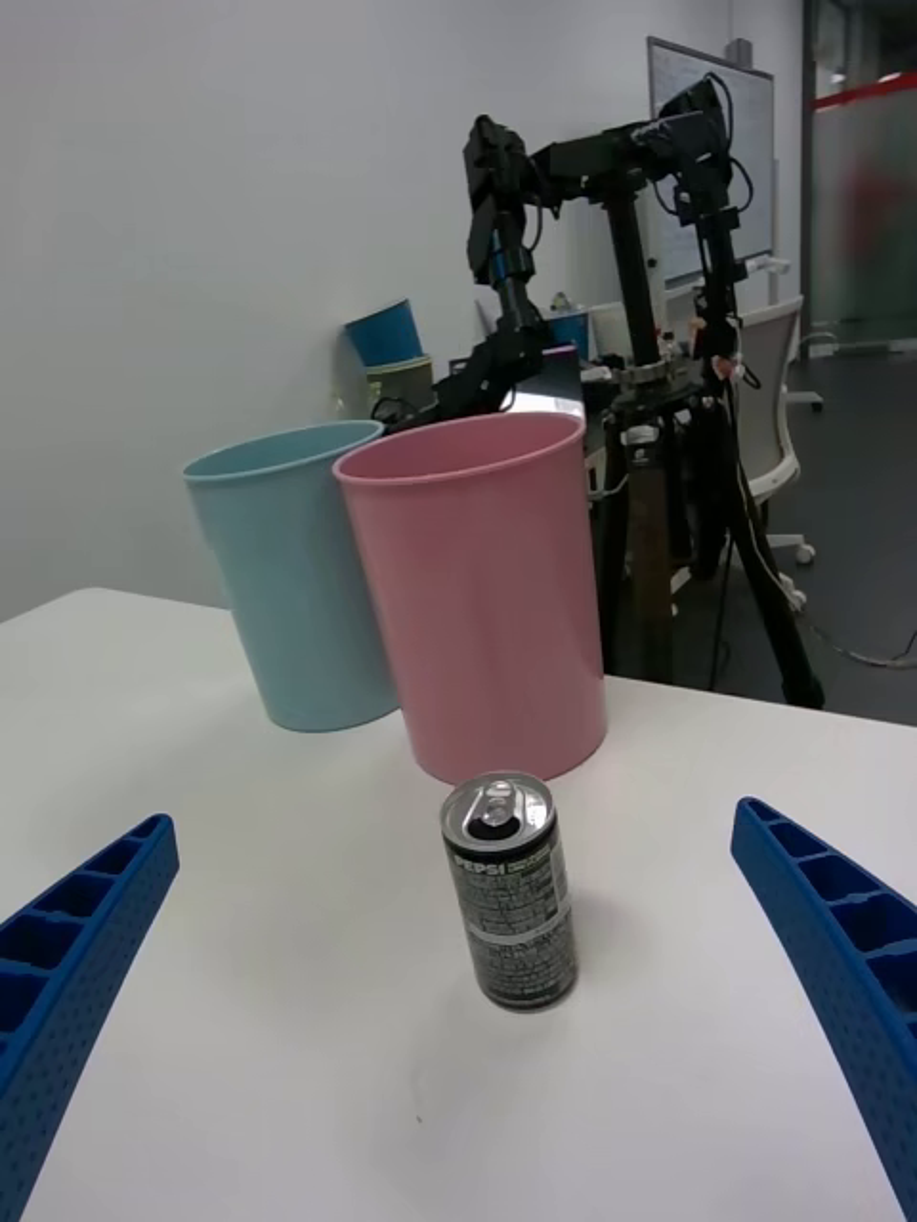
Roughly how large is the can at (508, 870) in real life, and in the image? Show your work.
Actual span: about 11.2 cm
Edges: (489, 775), (536, 1009)
Span in the image = sqrt((536 - 489)^2 + (1009 - 775)^2) = 239 px
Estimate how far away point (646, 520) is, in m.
0.87
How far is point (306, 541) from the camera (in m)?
0.55
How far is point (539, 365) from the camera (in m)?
0.77
